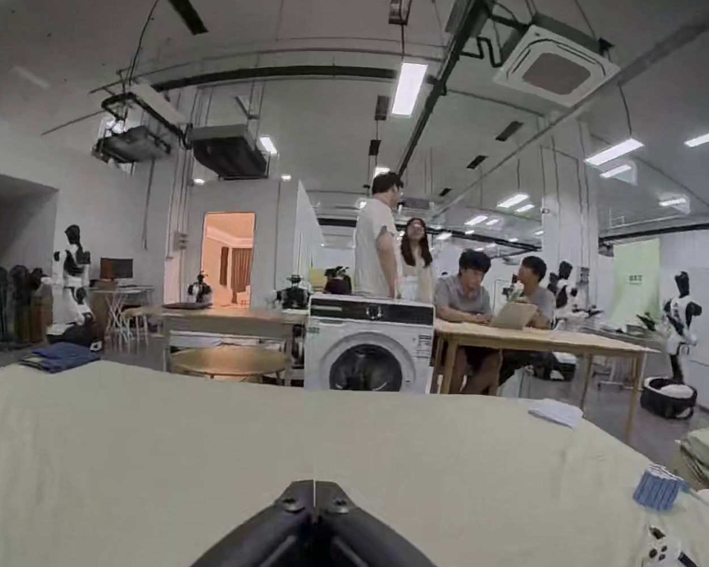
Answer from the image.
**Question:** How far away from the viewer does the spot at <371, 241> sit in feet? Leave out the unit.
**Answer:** 6.4

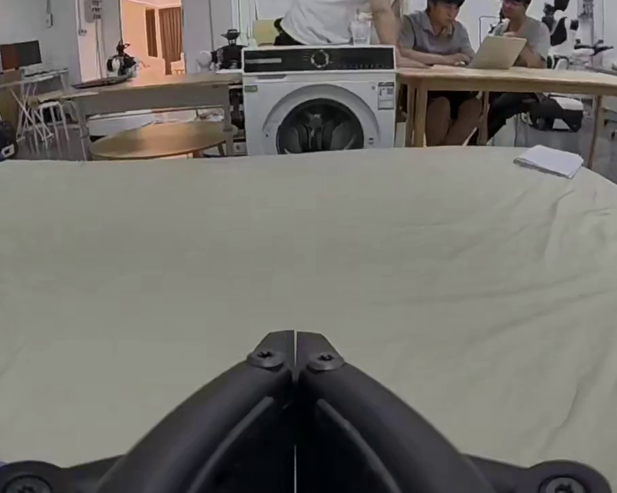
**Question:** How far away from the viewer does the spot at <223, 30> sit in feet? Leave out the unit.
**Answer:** 17.3

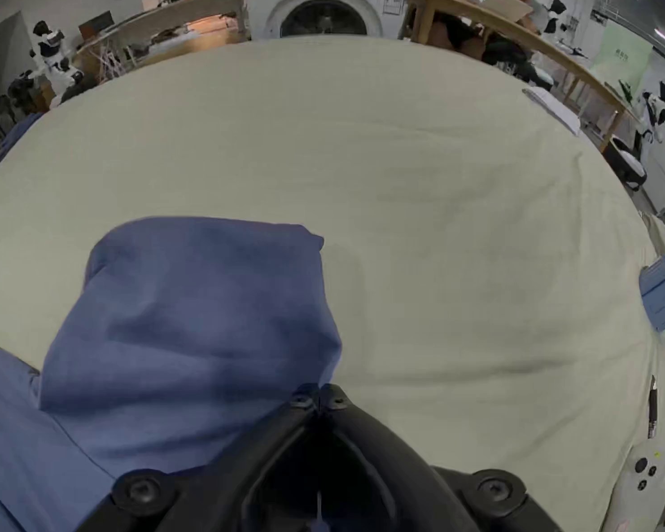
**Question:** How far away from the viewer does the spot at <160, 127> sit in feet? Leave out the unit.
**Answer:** 0.7

